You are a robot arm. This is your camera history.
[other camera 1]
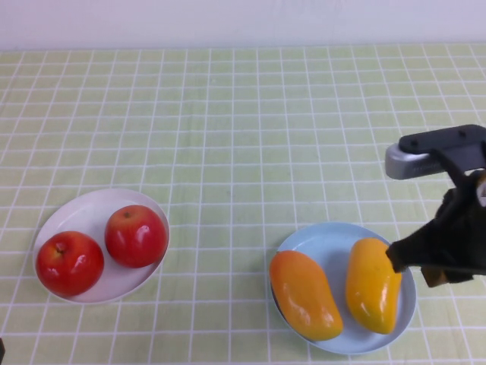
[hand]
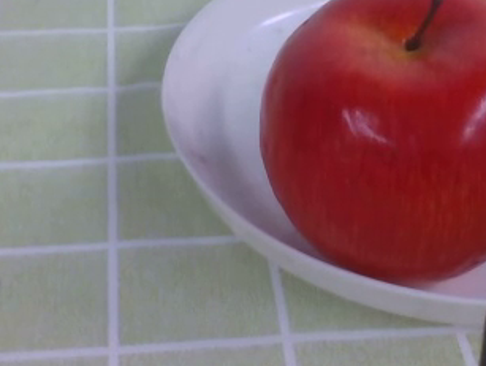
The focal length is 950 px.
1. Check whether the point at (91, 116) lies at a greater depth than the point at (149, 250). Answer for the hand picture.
yep
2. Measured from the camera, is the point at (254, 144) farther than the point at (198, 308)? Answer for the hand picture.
yep
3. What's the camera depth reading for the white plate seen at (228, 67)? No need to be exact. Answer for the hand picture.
about 14 in
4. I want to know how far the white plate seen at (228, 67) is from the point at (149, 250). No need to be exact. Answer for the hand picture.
about 4 in
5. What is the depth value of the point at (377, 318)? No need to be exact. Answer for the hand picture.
about 11 in
